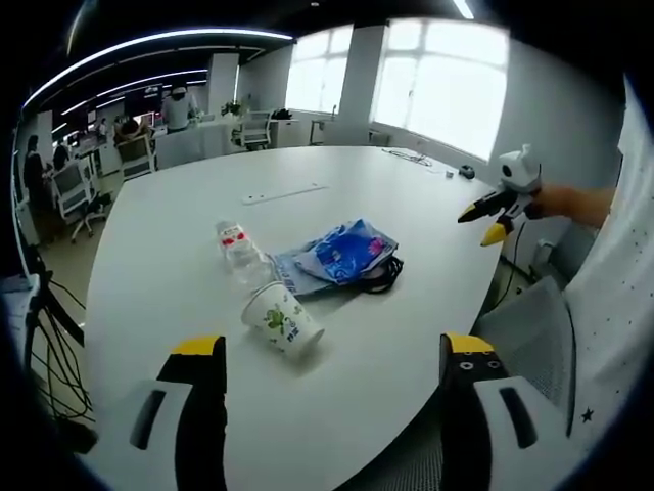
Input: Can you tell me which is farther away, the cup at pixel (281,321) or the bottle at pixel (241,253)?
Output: The bottle
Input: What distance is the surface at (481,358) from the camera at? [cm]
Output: 7.0 cm
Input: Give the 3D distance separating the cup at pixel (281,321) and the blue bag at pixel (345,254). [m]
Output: 0.171 m
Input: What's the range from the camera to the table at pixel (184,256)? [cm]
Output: 34.5 cm
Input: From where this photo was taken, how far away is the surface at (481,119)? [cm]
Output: 164.8 cm
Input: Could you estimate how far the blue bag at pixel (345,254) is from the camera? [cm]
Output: 35.8 cm
